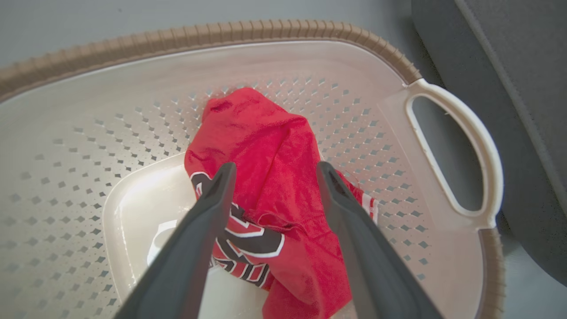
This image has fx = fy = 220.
**Between the surface at (471, 253) and the surface at (221, 110), how far is it?
(a) 20.8cm (b) 45.5cm**
(a) 20.8cm

**the surface at (366, 128) or the surface at (438, 137) nearer to camera
(a) the surface at (438, 137) (b) the surface at (366, 128)**
(b) the surface at (366, 128)

**Give me the range from the camera to the surface at (471, 253).
(a) 14.3cm (b) 6.9cm**
(a) 14.3cm

**Does the gap between the lens and the surface at (140, 218) exceed 10cm?
(a) Yes (b) No**
(a) Yes

**camera to the surface at (221, 110) distance pls
(a) 11.2cm (b) 17.0cm**
(b) 17.0cm

